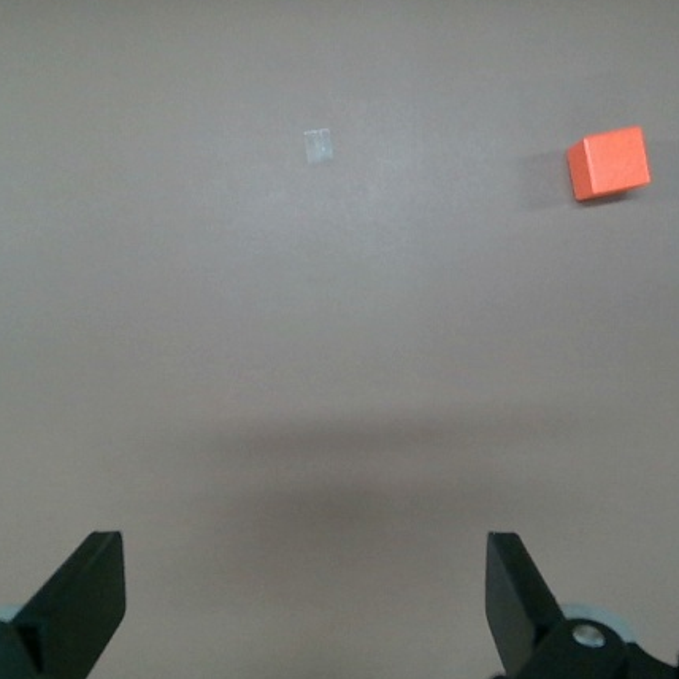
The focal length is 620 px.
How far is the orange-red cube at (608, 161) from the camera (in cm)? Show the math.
Actual size ~ 5.1 cm
Opposite edges: (602, 134), (615, 193)
Apparent size = sqrt((615 - 602)**2 + (193 - 134)**2) = 60 px
Depth = focal length * actual size / apparent size = 620 * 5.1 / 60 = 52.7 cm
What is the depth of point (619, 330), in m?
0.571
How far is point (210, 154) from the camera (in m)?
0.575
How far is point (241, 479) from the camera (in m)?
0.592
